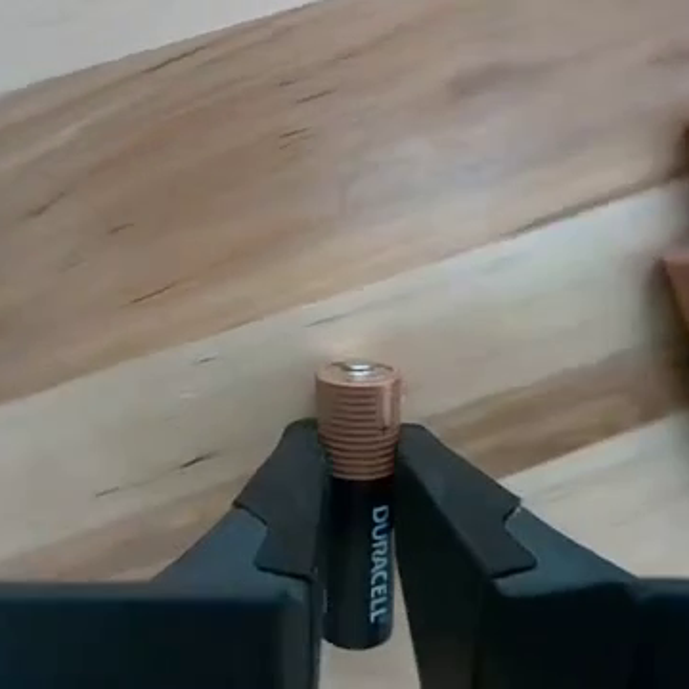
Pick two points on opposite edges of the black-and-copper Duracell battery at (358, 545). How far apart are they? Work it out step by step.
Actual span: about 4.7 cm
Edge pixels: (358, 362), (358, 647)
Span in the image = 647 - 362 = 285 px
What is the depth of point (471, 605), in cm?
6.6
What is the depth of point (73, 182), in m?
0.09
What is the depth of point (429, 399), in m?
0.10
